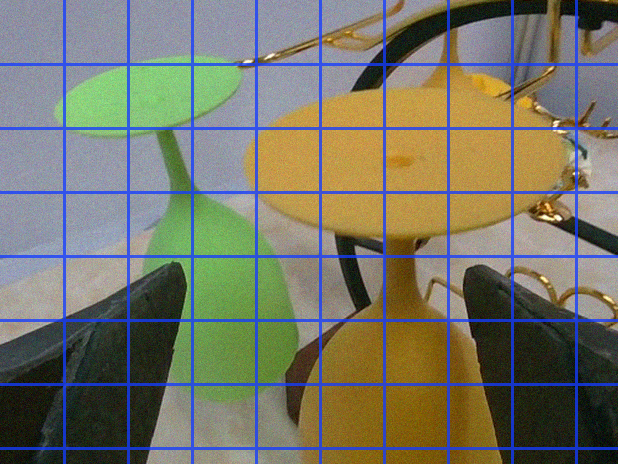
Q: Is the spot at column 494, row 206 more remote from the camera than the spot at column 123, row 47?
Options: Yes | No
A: No
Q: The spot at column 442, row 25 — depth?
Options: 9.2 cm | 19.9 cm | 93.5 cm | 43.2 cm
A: 19.9 cm
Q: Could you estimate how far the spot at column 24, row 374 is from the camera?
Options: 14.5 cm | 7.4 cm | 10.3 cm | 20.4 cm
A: 7.4 cm
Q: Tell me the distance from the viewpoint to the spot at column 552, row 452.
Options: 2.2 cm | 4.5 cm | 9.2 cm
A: 9.2 cm
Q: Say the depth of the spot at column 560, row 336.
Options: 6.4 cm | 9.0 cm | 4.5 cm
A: 9.0 cm
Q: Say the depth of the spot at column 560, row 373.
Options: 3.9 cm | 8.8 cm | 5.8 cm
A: 8.8 cm
